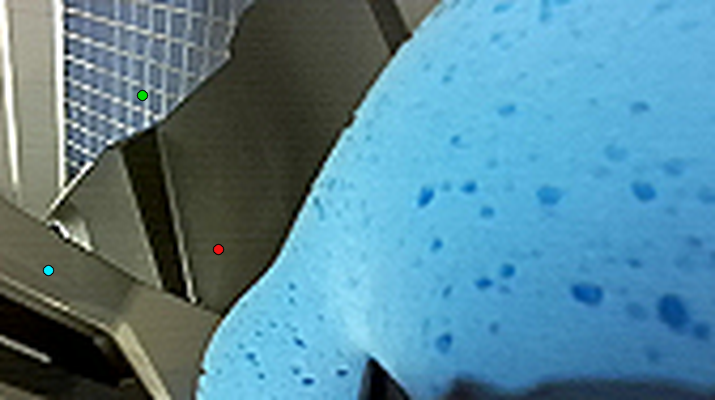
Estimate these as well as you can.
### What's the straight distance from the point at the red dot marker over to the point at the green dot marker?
Approx. 20.7 inches.

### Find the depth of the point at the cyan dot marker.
Approx. 7.2 inches.

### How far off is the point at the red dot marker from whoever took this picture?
Approx. 14.6 inches.

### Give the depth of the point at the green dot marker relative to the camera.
Approx. 28.9 inches.

